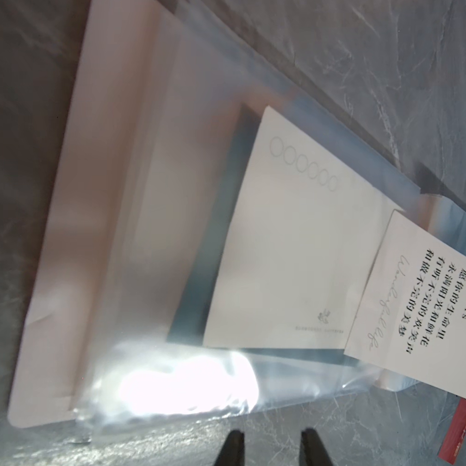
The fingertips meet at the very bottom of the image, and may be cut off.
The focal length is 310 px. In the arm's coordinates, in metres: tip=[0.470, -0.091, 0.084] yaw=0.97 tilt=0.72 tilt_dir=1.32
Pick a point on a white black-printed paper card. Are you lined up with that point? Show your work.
White black-printed paper card: at (437, 304)
Spot straight below the gripper: (187, 360)
Error right in the image ≈ 0.182 m
Error up in the image ≈ -0.007 m, ignoring height (the point only appears above the landing spot because of the viewpoint)
Image right, in the arm's axes = (cos(yaw), sin(yaw)) = (cos(0.97), sin(0.97)) = (0.565, 0.825)
Image up, in the arm's axes = (-sin(yaw), cos(yaw)) = (-0.825, 0.565)
Move = error right · image right + error up · image up = 0.182 · (0.565, 0.825) + (-0.007) · (-0.825, 0.565) = (0.109, 0.146) m
Goal = tip + move = (0.470, -0.091) + (0.109, 0.146) = (0.579, 0.055) m
Distance to move = √(0.109² + 0.146²) = 0.182 m
Lined up (within 0.02 m)? 0.182 ≥ 0.02, so no
